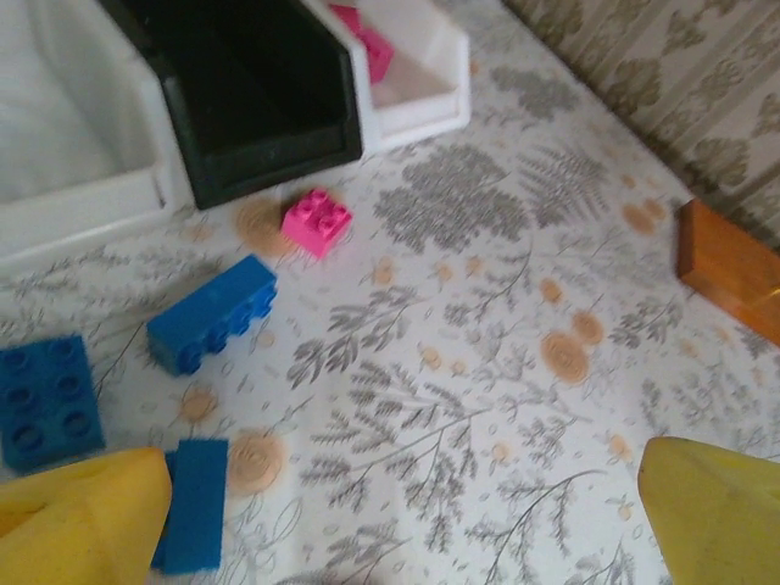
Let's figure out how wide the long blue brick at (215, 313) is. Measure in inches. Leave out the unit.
1.1
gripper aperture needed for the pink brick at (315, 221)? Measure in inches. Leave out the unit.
1.3
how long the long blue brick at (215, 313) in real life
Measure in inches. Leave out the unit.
2.7
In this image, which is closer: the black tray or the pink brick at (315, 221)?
pink brick
